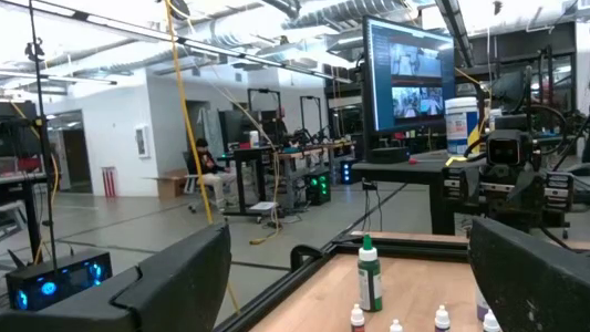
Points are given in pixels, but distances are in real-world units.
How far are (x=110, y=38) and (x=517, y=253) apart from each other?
6220 mm

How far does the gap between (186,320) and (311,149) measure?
4.477m

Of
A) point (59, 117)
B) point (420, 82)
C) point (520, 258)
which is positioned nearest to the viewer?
point (520, 258)

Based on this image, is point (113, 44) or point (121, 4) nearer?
point (121, 4)

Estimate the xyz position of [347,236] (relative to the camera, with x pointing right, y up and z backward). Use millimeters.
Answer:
(130, -174, -884)

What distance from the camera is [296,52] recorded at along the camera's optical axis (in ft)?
17.913

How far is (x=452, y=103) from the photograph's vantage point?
1205mm

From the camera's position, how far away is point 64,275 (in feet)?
7.287

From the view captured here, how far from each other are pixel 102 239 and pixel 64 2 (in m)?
2.726

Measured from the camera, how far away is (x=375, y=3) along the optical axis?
4.125 metres

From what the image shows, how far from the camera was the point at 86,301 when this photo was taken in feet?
0.204

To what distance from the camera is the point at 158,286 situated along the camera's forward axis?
68 mm

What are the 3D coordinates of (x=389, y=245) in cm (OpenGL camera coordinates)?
(21.4, -18.0, -80.3)

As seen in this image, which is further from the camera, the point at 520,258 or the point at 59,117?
the point at 59,117

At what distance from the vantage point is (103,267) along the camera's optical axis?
2.439 metres

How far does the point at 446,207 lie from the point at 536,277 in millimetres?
1066

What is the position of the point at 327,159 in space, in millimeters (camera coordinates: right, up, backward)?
(507, 94, -5571)

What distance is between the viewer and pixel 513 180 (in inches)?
19.80

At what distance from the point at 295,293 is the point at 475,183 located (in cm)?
35.9

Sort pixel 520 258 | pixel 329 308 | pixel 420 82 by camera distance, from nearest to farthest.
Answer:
pixel 520 258 < pixel 329 308 < pixel 420 82

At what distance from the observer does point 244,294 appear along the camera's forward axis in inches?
101.34

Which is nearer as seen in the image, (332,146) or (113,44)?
(332,146)

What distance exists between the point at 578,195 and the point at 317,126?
4786 millimetres
